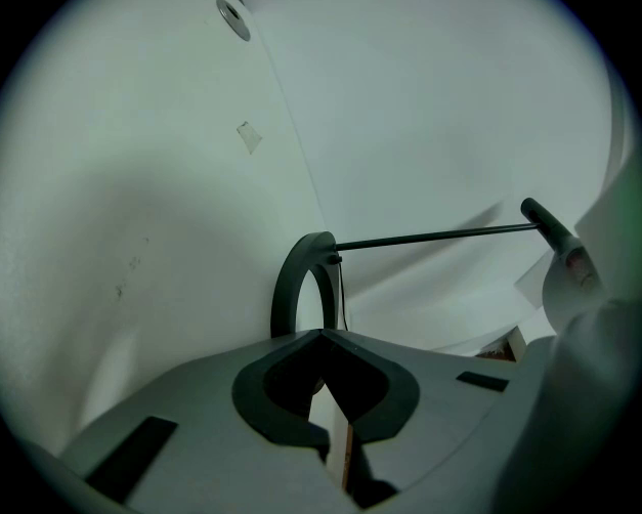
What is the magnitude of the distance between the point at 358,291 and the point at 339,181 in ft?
0.90

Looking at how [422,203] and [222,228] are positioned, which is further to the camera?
[422,203]

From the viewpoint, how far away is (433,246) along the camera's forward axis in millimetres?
290

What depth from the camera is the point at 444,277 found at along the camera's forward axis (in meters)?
0.34

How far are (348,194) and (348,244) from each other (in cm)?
9.4

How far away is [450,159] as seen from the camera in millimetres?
183

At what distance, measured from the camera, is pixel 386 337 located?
39.8 cm

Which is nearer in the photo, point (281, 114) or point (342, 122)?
point (281, 114)

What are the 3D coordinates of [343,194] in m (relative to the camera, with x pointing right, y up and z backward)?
(0.037, 0.104, -0.244)

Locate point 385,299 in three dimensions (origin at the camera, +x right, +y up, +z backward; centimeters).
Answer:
(18.0, -11.9, -40.8)

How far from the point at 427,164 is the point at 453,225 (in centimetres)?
14.3

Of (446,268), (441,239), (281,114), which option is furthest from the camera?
(446,268)

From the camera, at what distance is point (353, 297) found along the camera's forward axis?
412 millimetres

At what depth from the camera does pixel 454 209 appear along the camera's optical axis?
0.24 m

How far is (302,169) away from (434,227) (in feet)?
0.88

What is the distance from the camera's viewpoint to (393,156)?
0.20 metres

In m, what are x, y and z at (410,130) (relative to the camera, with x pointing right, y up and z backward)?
(0.130, 0.182, -0.169)

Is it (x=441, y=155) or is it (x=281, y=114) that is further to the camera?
(x=441, y=155)

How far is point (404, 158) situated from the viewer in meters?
0.20

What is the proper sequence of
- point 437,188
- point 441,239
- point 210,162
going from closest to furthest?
point 210,162 < point 441,239 < point 437,188

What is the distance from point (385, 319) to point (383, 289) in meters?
0.13

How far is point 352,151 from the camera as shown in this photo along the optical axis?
0.20m

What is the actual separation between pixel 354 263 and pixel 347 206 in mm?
131
